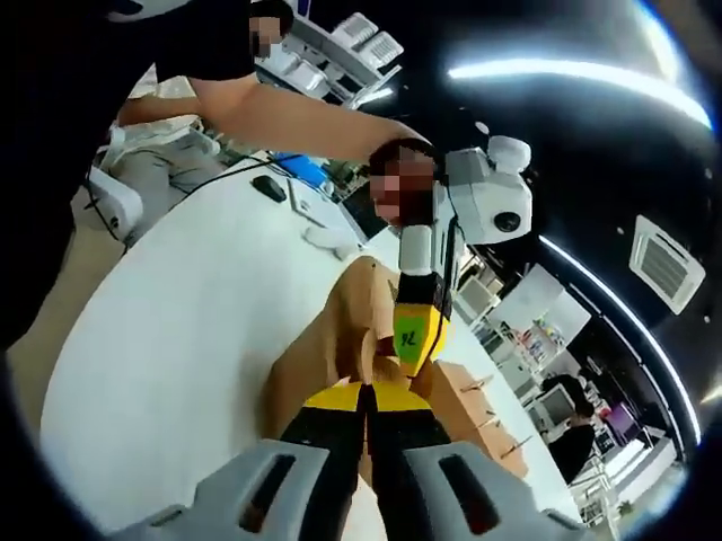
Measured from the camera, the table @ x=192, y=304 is 173 millimeters away.
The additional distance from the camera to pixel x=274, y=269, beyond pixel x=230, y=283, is 88 millimeters.
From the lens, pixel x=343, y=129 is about 219 millimeters away.
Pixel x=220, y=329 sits 181 millimeters from the camera.
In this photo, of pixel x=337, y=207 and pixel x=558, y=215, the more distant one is pixel x=558, y=215.
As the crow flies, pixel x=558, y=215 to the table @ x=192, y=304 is 3904 millimeters.
